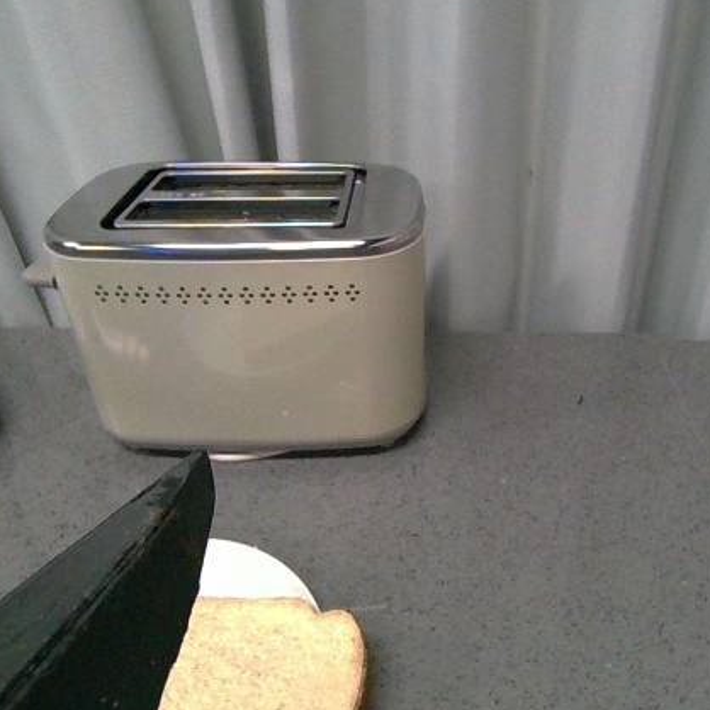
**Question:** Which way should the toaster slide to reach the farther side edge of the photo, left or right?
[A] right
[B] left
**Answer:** [A]

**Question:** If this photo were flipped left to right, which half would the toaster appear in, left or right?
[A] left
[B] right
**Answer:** [B]

